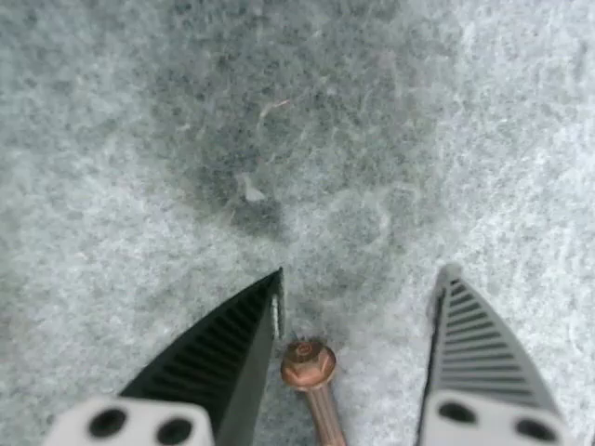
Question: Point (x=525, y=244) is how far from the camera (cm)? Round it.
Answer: ~19 cm

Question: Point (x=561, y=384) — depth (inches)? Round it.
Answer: ~9 in

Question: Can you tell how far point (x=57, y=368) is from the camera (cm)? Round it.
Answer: ~13 cm

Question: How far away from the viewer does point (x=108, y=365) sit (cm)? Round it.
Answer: ~13 cm

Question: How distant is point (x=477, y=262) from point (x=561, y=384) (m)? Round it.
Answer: ~0.11 m

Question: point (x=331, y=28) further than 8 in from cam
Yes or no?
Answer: no

